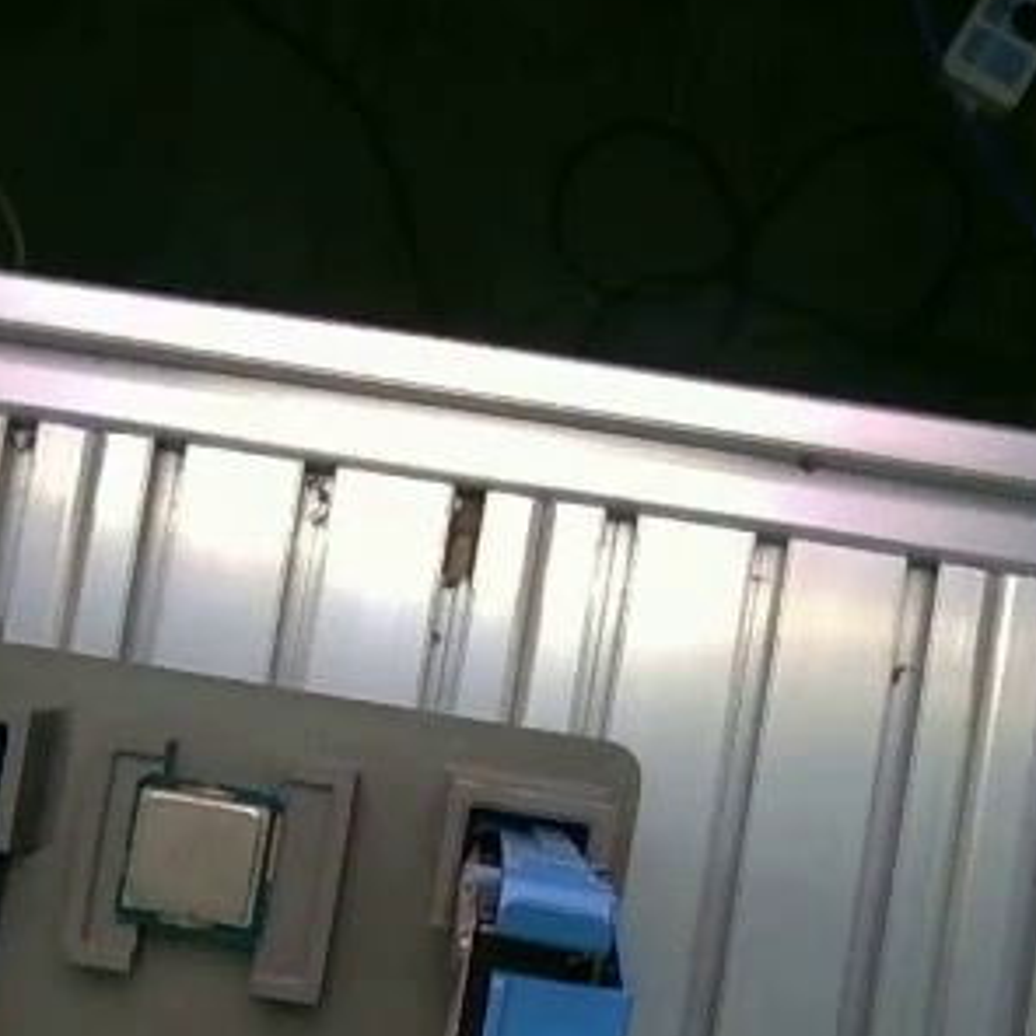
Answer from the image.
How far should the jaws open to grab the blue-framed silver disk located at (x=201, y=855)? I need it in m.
0.035m.
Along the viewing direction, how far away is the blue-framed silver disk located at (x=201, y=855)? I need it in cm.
34.0cm.
